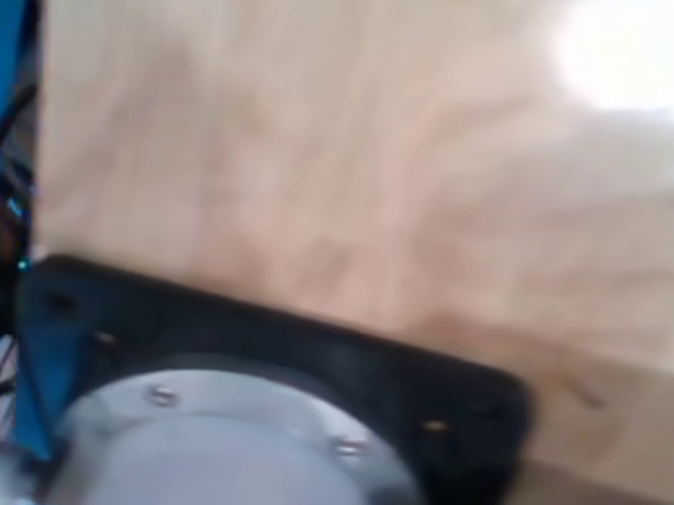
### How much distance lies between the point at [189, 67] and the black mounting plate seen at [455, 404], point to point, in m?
0.117 m

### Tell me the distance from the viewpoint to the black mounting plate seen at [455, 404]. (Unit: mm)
329 mm

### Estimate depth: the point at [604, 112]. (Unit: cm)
28.2 cm

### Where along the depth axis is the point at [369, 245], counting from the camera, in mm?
311 mm

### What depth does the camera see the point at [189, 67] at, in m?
0.291 m

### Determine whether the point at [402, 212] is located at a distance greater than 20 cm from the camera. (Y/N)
Y

